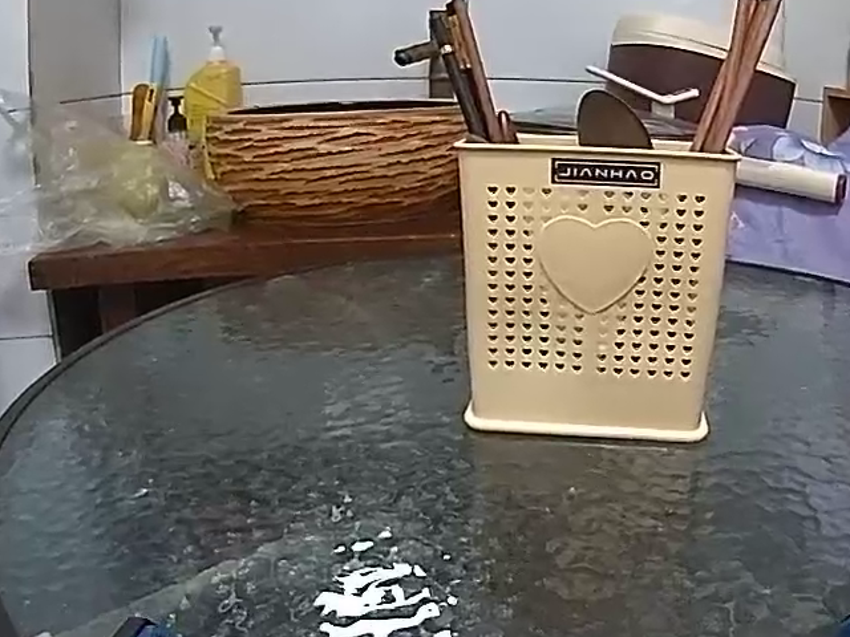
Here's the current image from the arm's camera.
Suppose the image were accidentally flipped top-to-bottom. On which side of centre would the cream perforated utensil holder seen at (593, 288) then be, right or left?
right
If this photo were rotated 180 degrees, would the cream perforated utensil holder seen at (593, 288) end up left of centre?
yes
